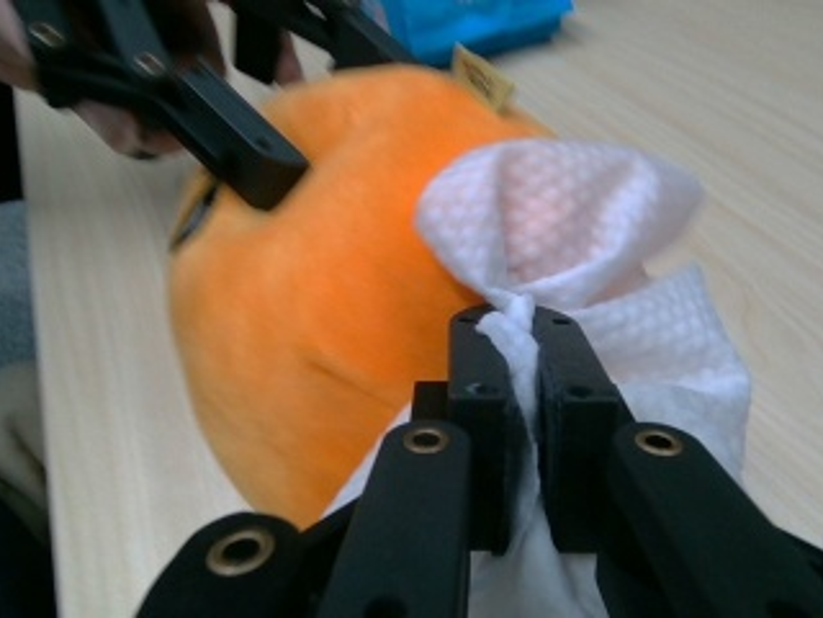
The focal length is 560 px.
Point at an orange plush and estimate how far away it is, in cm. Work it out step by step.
Pixel: (317, 297)
Edges: (227, 473), (433, 73)
Size in the image = sqrt((433 - 227)^2 + (473 - 73)^2) = 450 px
Actual size: about 11.0 cm
Depth = focal length * actual size / size in the image = 560 * 11.0 / 450 = 13.7 cm
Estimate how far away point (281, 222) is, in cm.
13.7
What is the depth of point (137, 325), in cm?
23.1
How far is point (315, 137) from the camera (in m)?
0.14
